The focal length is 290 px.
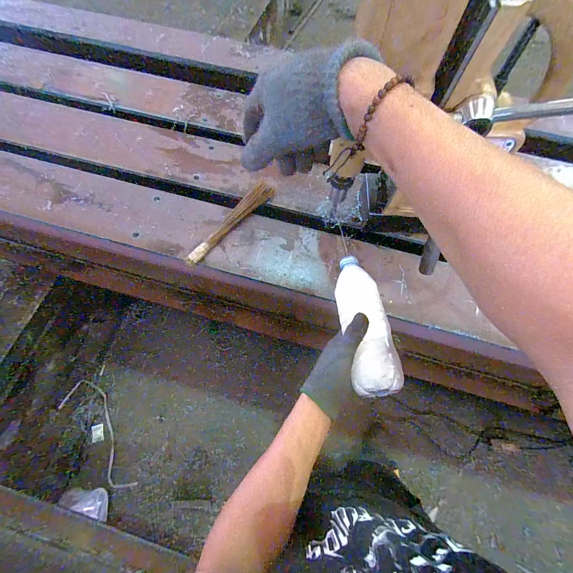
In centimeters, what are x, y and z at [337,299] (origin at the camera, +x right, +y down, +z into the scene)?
(8.6, 2.2, 48.2)

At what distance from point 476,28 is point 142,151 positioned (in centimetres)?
67.4

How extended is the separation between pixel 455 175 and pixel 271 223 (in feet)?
1.561

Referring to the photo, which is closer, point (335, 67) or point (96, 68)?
point (335, 67)

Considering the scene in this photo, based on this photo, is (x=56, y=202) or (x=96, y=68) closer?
(x=56, y=202)

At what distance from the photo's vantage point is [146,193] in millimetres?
637

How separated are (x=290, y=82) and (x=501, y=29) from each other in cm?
24.1

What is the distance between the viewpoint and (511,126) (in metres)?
0.415

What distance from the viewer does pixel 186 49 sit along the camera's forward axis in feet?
2.867

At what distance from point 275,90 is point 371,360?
0.331m

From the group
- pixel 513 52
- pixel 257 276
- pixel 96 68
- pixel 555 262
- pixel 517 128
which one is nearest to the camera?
pixel 555 262

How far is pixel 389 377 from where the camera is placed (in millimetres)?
379

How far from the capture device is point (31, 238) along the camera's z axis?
428 mm

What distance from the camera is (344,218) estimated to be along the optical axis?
630 mm

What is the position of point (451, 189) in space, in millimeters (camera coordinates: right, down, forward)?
(106, -63, 185)

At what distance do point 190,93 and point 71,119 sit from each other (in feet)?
1.018

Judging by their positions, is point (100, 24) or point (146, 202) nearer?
point (146, 202)

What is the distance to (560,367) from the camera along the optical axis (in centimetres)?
17.6

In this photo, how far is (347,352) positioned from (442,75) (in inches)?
14.07

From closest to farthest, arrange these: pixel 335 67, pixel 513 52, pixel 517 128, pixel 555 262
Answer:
pixel 555 262
pixel 335 67
pixel 513 52
pixel 517 128

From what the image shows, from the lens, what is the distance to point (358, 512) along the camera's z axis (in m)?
0.317

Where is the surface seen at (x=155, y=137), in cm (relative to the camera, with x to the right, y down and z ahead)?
(-32.4, -37.0, 71.0)

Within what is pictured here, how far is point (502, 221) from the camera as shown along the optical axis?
0.553 feet
